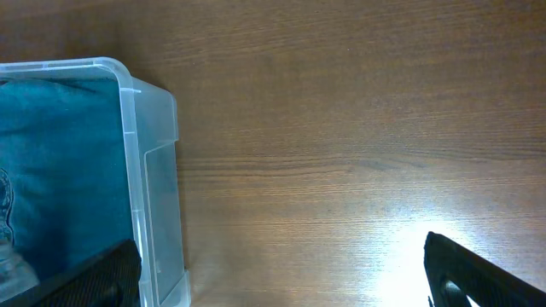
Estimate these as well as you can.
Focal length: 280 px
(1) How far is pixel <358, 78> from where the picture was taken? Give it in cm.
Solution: 37.1
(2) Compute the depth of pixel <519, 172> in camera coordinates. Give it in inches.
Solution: 14.1
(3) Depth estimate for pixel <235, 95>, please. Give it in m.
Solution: 0.395
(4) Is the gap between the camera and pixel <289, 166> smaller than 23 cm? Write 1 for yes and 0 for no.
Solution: 0
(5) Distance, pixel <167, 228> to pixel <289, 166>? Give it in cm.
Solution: 18.5
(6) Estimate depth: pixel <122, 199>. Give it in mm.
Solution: 313
